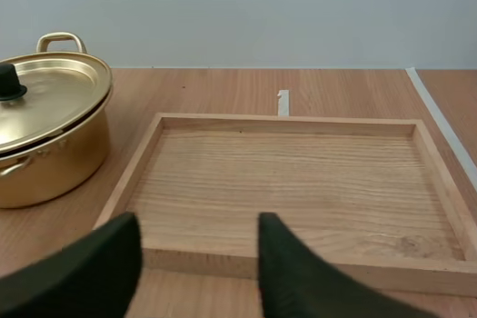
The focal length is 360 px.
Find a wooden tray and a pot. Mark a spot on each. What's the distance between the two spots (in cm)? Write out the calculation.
Wooden tray: at (364, 187), depth ≈ 28.8 cm
Pot: at (27, 130), depth ≈ 26.5 cm
Difference across the image ≈ 26.6 cm
Depth difference = 28.8 - 26.5 = 2.3 cm
Straight-line distance = √(difference across the image² + depth difference²) = √(26.6² + 2.3²) = 26.7 cm
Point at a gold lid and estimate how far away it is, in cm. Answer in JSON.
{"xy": [67, 83], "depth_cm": 32.4}
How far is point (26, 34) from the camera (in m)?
0.50
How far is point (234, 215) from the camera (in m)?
0.27
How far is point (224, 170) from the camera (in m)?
0.31
